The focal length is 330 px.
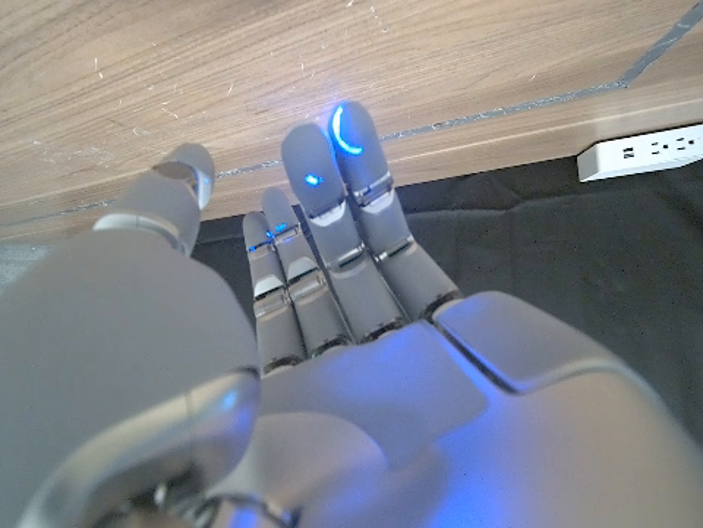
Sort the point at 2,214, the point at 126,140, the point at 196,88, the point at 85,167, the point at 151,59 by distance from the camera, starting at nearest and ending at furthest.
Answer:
the point at 151,59 < the point at 196,88 < the point at 126,140 < the point at 85,167 < the point at 2,214

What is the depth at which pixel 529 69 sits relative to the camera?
317 millimetres

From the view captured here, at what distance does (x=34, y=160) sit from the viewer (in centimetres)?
35.4

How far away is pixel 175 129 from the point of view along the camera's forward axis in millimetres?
332

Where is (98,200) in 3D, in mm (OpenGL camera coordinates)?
(-429, 99, -521)

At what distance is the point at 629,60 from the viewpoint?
0.328 meters

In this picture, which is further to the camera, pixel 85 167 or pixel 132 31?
pixel 85 167

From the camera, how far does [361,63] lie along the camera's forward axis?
0.888 ft

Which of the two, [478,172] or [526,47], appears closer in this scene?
[526,47]

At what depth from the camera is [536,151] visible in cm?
55.8

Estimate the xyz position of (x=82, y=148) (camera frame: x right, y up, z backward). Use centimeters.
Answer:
(-30.0, 11.8, -34.2)

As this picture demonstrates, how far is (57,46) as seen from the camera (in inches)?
8.04

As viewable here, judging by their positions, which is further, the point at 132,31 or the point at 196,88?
the point at 196,88

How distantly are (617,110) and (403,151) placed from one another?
0.257m

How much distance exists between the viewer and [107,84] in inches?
9.75

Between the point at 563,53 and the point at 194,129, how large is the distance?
1.150 ft

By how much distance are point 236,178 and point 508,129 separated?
39.2 centimetres

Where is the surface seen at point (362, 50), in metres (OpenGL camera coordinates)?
(0.007, 0.150, -0.256)

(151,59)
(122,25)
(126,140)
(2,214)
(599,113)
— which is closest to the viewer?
(122,25)

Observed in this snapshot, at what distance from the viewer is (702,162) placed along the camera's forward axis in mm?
583

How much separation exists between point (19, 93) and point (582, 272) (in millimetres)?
764

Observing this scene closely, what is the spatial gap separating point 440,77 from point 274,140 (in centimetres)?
19.2

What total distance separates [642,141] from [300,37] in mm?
559
